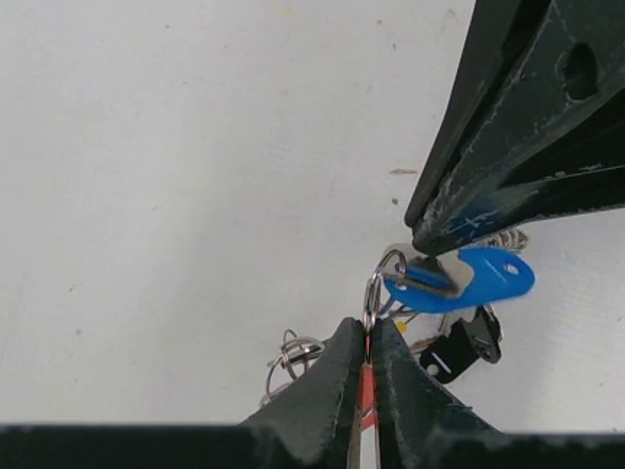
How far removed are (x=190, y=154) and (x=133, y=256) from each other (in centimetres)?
7.1

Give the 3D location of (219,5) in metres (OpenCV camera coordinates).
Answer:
(-0.055, -0.137, 0.351)

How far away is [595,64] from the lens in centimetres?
7.9

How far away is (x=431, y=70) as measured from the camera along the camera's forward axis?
1.007ft

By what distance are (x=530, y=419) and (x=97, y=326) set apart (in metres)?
0.259

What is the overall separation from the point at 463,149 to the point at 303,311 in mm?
209

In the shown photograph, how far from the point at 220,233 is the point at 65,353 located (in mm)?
127

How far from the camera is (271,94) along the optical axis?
1.102ft

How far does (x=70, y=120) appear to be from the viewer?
1.239 feet

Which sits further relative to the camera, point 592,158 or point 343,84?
point 343,84

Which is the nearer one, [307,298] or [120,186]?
[307,298]

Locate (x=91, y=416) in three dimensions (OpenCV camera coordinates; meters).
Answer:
(-0.134, 0.111, 0.356)

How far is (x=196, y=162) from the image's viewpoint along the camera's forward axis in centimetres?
34.7

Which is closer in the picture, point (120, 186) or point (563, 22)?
point (563, 22)

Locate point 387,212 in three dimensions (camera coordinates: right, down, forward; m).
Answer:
(0.041, -0.012, 0.308)

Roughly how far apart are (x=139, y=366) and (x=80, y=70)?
19.0 centimetres

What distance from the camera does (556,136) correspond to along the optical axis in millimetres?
94

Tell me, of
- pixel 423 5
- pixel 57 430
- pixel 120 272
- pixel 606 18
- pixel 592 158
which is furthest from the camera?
pixel 120 272

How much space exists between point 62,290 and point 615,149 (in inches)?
13.45

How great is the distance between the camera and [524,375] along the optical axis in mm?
278

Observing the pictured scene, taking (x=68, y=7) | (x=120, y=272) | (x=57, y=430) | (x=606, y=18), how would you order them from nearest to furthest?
(x=57, y=430) < (x=606, y=18) < (x=120, y=272) < (x=68, y=7)

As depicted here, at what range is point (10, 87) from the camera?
39.4 centimetres

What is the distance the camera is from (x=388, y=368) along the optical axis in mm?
103
